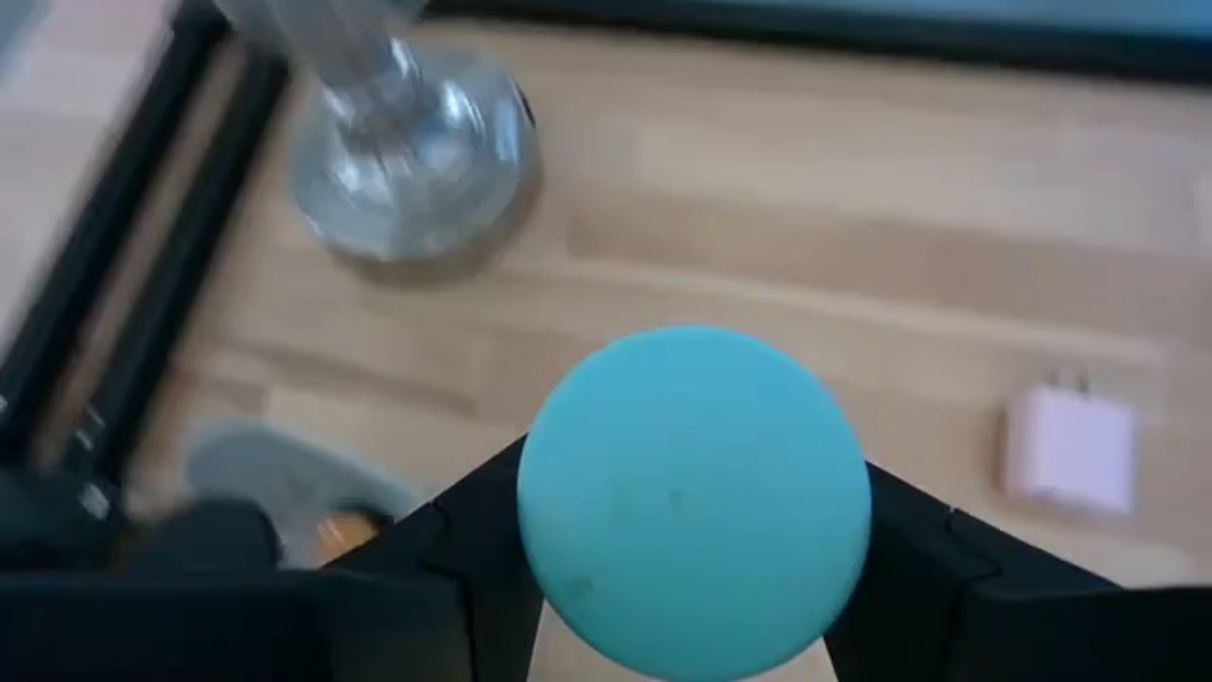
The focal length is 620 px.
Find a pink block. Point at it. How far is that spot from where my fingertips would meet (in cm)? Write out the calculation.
Where the fingertips would meet: at (668, 454), depth ≈ 11.0 cm
Pink block: at (1070, 429), depth ≈ 25.1 cm
Ahead = object depth − fingertip depth = 25.1 − 11.0 = 14.1 cm
Right of the fingertips ≈ 18.0 cm
Down from the fingertips ≈ 1.5 cm
Straight-line distance = √(ahead² + right² + down²) = √(14.1² + 18.0² + 1.5²) = 22.9 cm
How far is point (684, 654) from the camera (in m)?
0.070
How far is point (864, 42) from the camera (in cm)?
34.1
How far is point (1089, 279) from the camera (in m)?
0.298
